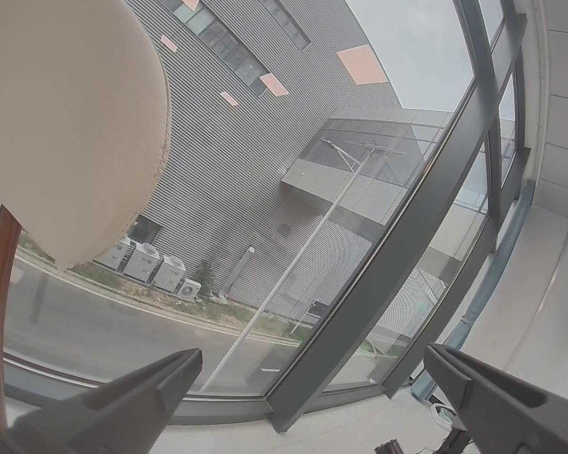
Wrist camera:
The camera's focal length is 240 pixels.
(1) Would you say the point at (x=378, y=374) or the point at (x=221, y=345) is farther from the camera? Answer in a sentence.
Solution: The point at (x=378, y=374) sits farther back.
(2) How far is the point at (x=492, y=143) from where the picture was taken? I need it in m. Tell me briefly.
Solution: Around 1.22 metres.
(3) Which is further into the scene, the point at (x=482, y=283) or the point at (x=469, y=275)? Tell me briefly.
Solution: The point at (x=482, y=283), by depth.
